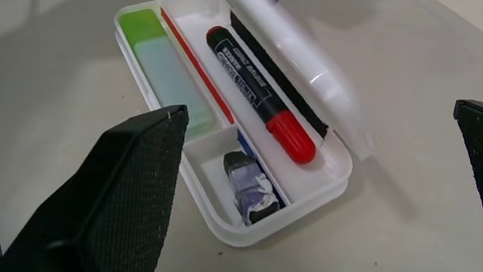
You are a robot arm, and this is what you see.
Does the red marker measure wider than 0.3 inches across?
yes
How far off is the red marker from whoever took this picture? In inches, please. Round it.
10
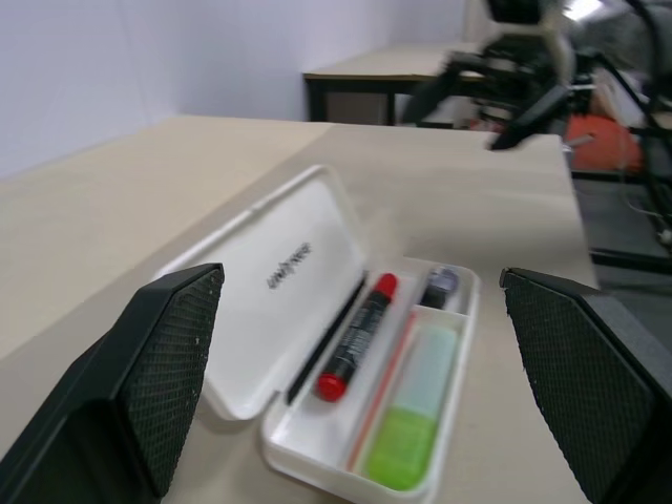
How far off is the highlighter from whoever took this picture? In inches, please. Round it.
8
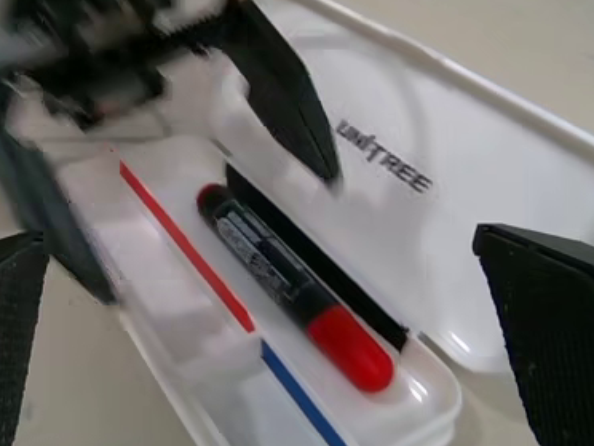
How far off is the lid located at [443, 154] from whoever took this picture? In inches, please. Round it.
10
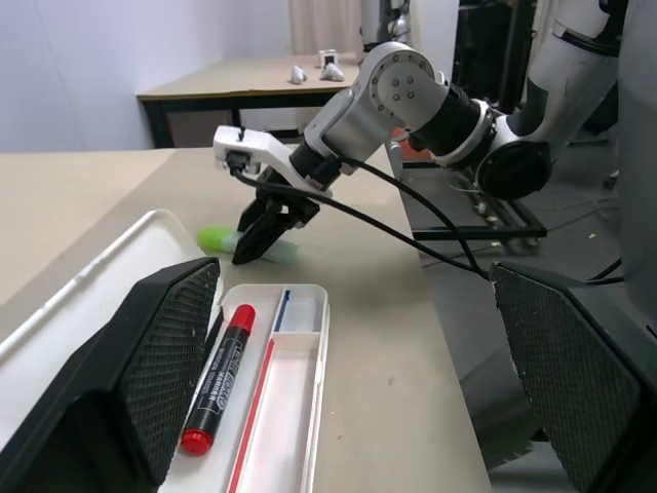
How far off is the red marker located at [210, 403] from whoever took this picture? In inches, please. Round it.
10
